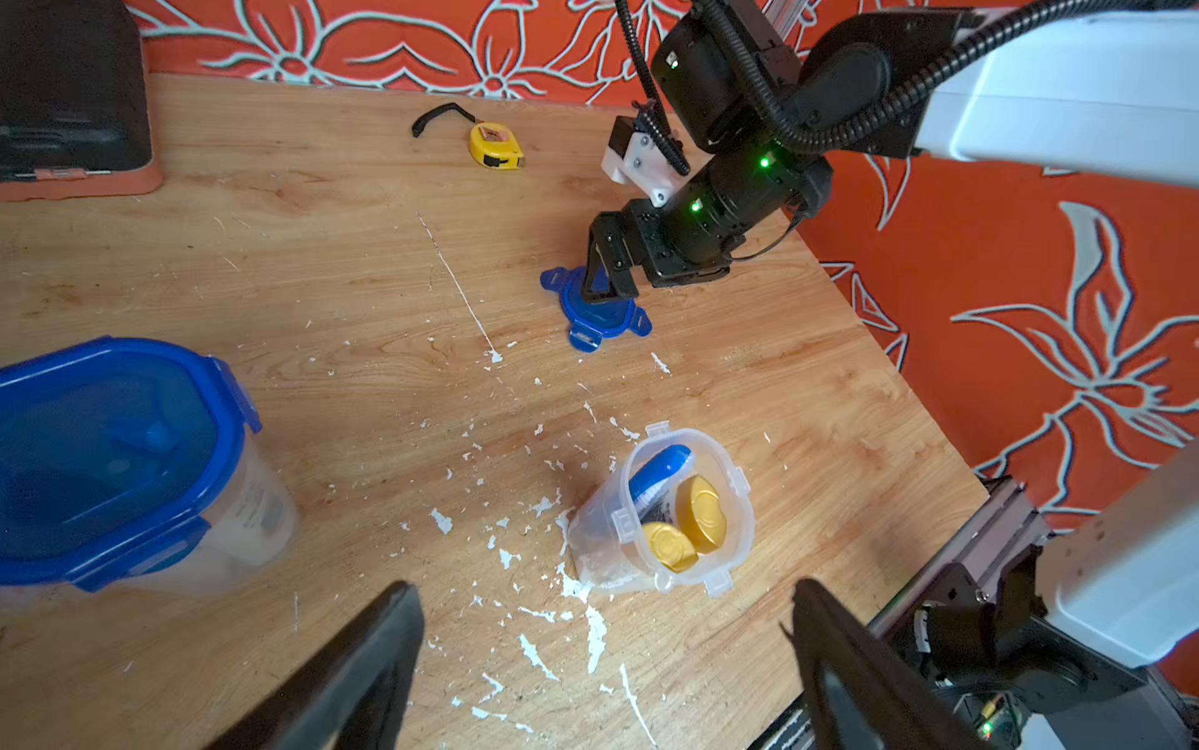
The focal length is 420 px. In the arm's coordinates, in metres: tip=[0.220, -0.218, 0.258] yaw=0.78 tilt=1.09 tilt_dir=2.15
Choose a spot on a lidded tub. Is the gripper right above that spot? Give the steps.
Lidded tub: pixel (115, 454)
Going straight down, the gripper lands at: (479, 641)
Error right in the picture ≈ -0.154 m
Error up in the picture ≈ 0.049 m
Picture right, in the arm's axes = (cos(yaw), sin(yaw)) = (cos(0.78), sin(0.78)) = (0.711, 0.703)
Picture up, in the arm's axes = (-sin(yaw), cos(yaw)) = (-0.703, 0.711)
Move = error right × picture right + error up × picture up = -0.154 × (0.711, 0.703) + 0.049 × (-0.703, 0.711) = (-0.144, -0.073) m
Goal = tip + move = (0.220, -0.218) + (-0.144, -0.073) = (0.076, -0.291) m
Length of the move = √((-0.144)² + (-0.073)²) = 0.161 m
Lined up (within 0.02 m)? 0.161 ≥ 0.02, so no
